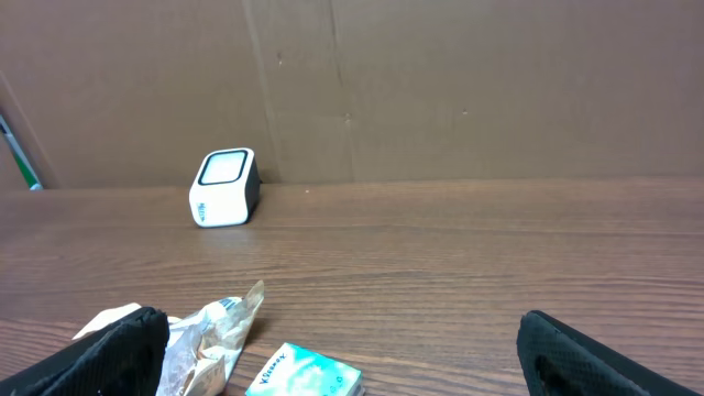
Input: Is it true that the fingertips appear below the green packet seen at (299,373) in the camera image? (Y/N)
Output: N.
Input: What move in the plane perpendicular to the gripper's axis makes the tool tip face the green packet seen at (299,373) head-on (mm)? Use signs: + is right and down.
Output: [-37, +159]
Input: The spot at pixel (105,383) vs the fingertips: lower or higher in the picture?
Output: Lower.
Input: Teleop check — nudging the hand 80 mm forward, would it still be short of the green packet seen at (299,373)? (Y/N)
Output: Y.
